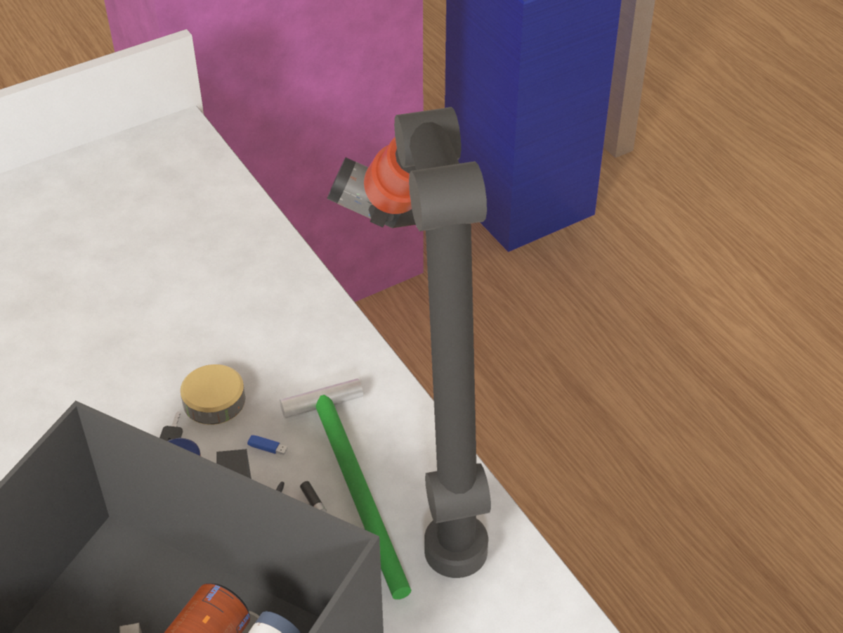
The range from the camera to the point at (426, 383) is 3.0 m.
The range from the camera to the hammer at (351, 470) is 1.7 m.
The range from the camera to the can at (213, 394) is 1.8 m.
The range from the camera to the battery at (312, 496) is 1.7 m.
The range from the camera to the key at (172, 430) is 1.8 m.
